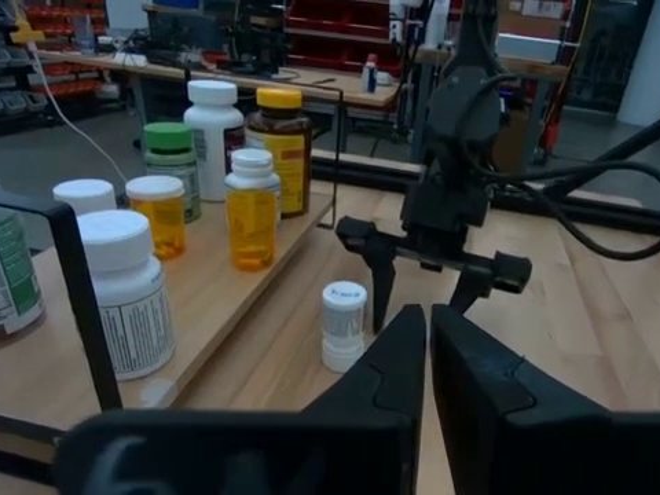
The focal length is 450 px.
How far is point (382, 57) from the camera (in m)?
3.196
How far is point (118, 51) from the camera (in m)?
2.375
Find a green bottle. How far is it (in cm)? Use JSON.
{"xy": [171, 157], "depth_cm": 43.4}
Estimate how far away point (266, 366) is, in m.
0.359
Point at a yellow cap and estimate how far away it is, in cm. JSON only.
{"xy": [274, 98], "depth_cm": 45.9}
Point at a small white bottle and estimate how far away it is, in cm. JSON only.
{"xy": [124, 266], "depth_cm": 24.5}
